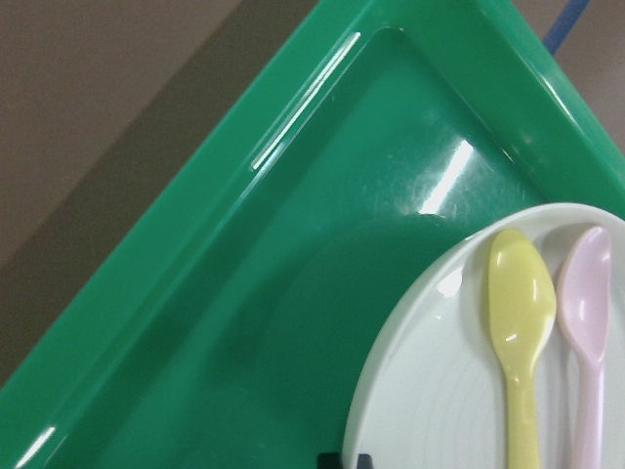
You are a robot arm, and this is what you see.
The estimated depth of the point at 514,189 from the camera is 21.9 cm.
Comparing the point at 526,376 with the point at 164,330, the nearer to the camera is the point at 164,330.
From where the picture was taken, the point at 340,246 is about 17.9 cm away.
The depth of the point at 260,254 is 16.5 cm.
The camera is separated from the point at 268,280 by 16.7 cm.
